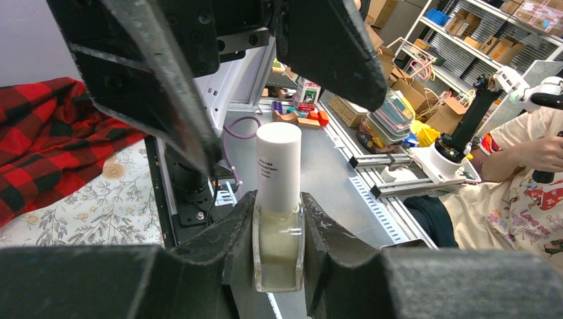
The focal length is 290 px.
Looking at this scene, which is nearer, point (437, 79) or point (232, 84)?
point (232, 84)

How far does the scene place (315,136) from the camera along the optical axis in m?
0.882

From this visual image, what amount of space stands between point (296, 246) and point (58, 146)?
54.3 cm

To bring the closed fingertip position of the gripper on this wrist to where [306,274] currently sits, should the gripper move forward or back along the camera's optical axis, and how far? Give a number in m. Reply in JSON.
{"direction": "back", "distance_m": 0.045}

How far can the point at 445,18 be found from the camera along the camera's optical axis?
12.336 ft

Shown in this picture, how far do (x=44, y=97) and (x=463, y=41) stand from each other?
14.049 feet

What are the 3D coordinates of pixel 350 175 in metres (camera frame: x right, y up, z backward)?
(0.188, -0.035, -0.799)

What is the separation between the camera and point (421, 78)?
375.6 centimetres

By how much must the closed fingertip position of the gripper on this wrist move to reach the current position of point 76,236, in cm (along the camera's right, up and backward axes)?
(-31.6, -9.5, -28.5)

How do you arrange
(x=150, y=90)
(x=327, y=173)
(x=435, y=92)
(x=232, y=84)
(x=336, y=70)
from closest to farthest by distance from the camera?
(x=150, y=90) → (x=336, y=70) → (x=232, y=84) → (x=327, y=173) → (x=435, y=92)

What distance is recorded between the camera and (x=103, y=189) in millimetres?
507

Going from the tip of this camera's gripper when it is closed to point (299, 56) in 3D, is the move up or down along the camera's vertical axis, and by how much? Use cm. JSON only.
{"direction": "up", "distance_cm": 6.9}

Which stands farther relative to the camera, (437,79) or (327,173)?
(437,79)

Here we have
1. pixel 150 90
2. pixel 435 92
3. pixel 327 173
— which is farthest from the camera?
pixel 435 92

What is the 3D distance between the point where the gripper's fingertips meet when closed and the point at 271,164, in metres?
0.054

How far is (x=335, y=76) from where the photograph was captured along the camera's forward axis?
0.399ft

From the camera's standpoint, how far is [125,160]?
1.868 feet

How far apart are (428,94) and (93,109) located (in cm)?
362.0

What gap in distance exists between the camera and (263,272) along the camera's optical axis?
4.34 inches

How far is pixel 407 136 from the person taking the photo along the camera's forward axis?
2.708m

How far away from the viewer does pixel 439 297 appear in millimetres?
30

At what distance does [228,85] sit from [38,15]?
0.413 meters

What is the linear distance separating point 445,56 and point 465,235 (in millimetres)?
3957

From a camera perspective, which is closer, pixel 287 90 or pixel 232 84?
pixel 232 84

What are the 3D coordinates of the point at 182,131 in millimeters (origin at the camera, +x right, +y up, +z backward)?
(-30, 9, -86)

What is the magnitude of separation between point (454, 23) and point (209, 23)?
4.546 m

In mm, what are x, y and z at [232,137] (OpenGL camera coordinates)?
(-132, 64, -740)
